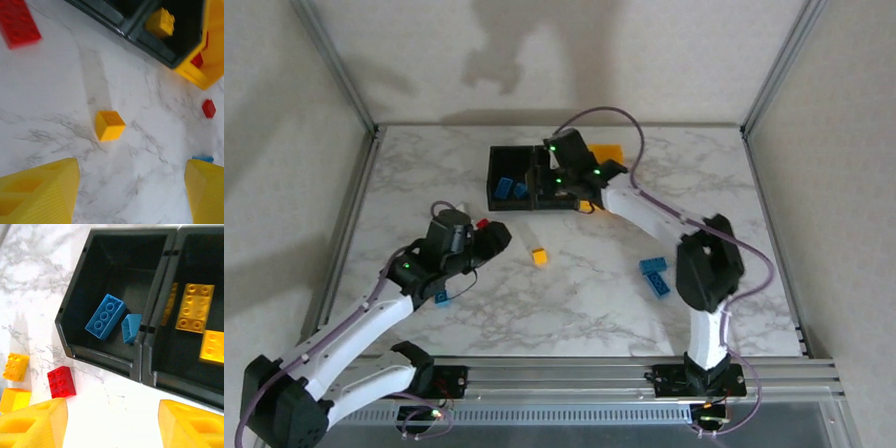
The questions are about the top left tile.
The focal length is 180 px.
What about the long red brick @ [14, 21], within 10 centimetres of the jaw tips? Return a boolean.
False
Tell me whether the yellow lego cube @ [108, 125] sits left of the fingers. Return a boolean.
True
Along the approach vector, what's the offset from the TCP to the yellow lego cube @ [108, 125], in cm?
The yellow lego cube @ [108, 125] is 13.0 centimetres ahead.
